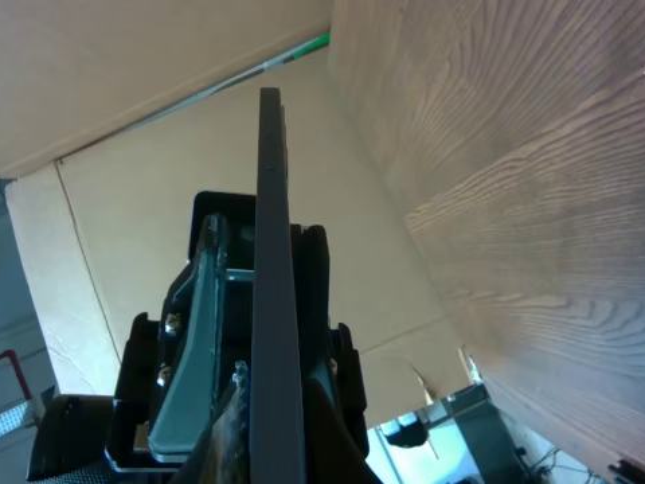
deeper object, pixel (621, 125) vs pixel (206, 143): Pixel (206, 143)
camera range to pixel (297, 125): 98.8 cm
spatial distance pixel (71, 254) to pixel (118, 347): 25.1 cm
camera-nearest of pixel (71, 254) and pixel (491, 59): Pixel (491, 59)
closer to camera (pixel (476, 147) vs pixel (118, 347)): Pixel (476, 147)
